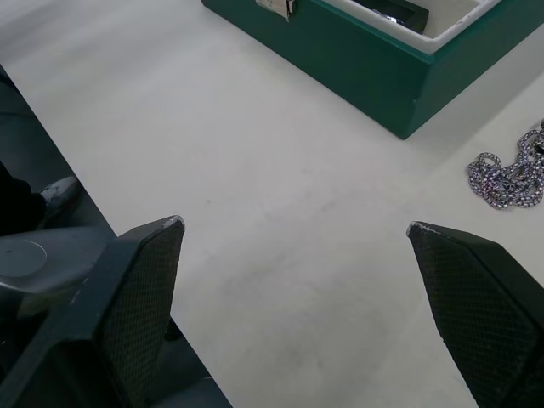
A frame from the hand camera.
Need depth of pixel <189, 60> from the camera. 0.25 m
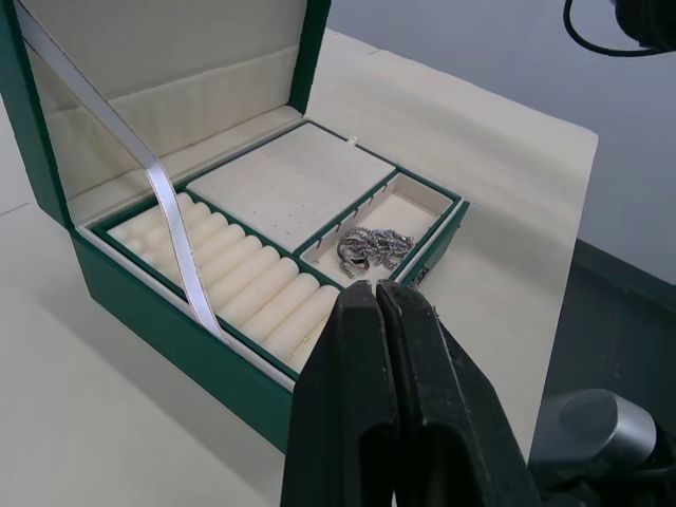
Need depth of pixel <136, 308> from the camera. 0.22 m
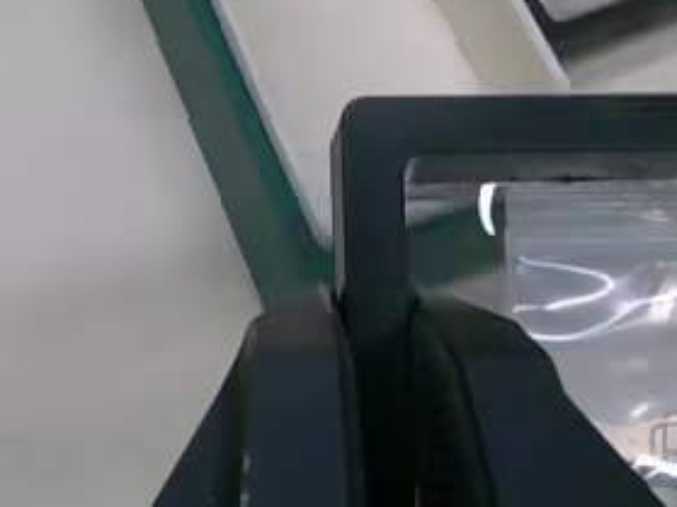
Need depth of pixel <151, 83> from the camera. 0.25 m
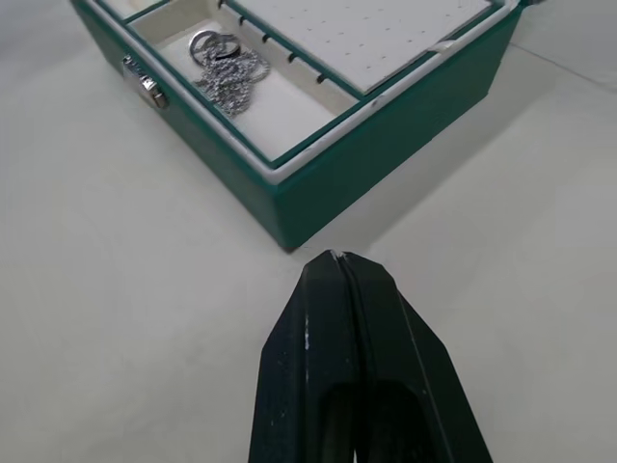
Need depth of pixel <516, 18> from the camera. 0.19 m
